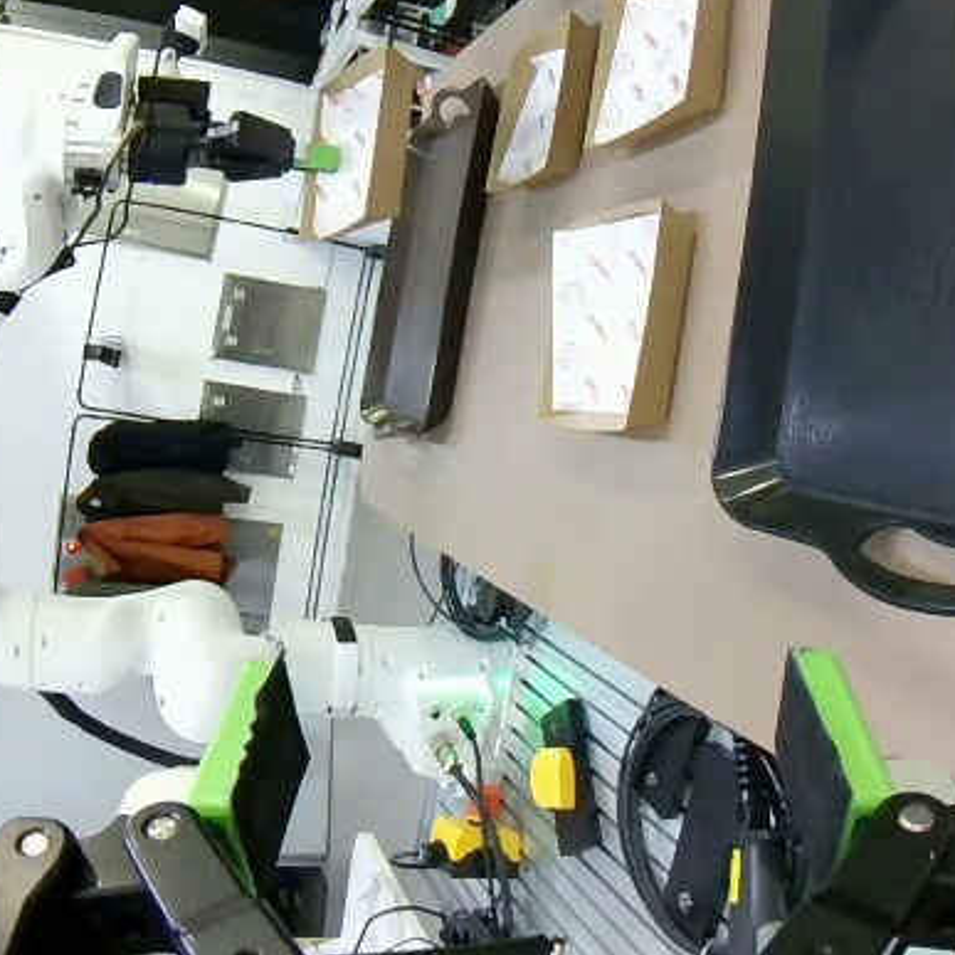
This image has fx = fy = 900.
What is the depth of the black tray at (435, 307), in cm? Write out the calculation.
Real size ≈ 40.0 cm
Opposite edges: (400, 432), (459, 89)
Size in pixels = √((459 − 400)² + (432 − 89)²) = 348 px
Distance from the camera = focal length × real size / size in pixels = 900 × 40.0 / 348 = 103.4 cm
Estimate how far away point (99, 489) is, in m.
3.662
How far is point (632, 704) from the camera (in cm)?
77.3
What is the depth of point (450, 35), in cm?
291.7
